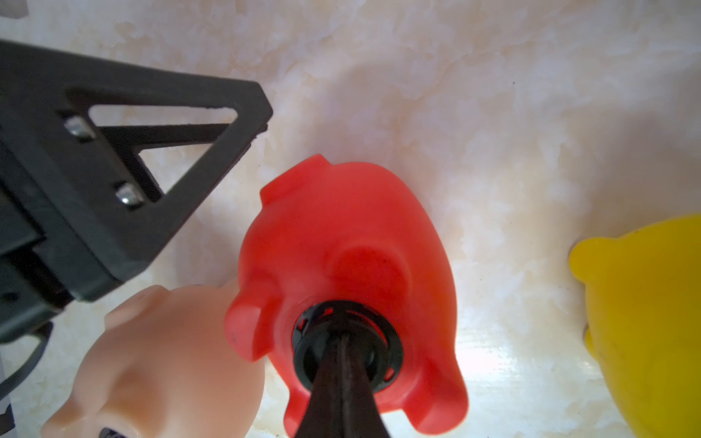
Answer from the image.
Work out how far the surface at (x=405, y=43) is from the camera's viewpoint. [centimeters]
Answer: approx. 17.2 centimeters
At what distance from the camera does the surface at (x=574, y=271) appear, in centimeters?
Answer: approx. 15.0 centimeters
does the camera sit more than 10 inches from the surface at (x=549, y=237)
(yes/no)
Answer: no
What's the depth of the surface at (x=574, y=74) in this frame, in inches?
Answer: approx. 5.8 inches
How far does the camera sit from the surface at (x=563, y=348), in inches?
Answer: approx. 6.2 inches
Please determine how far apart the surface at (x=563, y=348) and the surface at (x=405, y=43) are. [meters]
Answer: approx. 0.216 meters
